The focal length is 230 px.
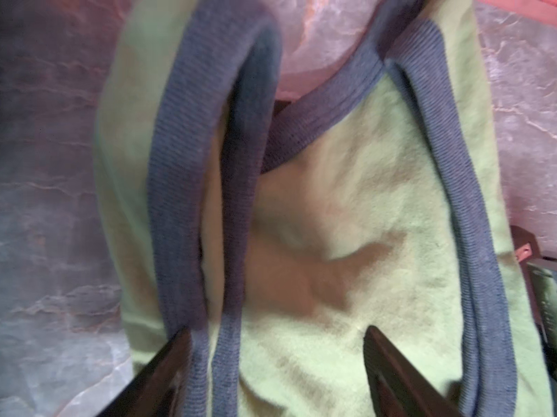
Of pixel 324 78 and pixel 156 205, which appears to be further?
pixel 324 78

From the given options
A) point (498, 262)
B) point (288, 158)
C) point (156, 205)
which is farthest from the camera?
point (498, 262)

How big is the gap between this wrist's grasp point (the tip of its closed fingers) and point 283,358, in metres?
0.024

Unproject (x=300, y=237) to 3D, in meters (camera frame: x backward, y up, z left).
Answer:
(-0.109, -0.013, -0.010)

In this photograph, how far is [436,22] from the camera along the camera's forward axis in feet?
0.329

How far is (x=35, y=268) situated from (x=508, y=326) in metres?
0.229

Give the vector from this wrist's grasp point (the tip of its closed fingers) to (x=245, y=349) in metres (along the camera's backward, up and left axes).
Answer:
(-0.014, -0.011, 0.014)

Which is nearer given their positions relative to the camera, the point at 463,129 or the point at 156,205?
the point at 156,205

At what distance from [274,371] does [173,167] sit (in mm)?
98

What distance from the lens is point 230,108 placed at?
3.48 inches

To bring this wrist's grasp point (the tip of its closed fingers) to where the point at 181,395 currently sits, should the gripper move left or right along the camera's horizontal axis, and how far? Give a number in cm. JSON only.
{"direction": "left", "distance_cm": 3.4}

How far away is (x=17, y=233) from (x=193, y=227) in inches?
2.89

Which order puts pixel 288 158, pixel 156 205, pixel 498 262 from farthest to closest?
1. pixel 498 262
2. pixel 288 158
3. pixel 156 205

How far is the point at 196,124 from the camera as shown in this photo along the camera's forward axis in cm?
8.1

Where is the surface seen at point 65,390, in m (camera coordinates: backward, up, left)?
(-0.100, -0.073, 0.091)

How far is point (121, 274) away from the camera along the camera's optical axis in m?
0.096

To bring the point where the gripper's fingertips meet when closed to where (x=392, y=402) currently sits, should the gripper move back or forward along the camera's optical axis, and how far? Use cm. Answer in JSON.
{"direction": "back", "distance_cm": 1.9}

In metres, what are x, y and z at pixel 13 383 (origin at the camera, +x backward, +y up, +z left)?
(-0.096, -0.067, 0.109)

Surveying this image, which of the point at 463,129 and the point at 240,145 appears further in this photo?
the point at 463,129

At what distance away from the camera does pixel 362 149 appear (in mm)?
113

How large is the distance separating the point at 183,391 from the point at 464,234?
14.5 centimetres

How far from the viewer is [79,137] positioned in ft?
0.316

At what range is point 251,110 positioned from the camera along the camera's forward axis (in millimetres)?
88

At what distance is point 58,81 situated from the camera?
94 millimetres

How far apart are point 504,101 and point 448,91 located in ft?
0.185

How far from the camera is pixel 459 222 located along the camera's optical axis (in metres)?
0.121
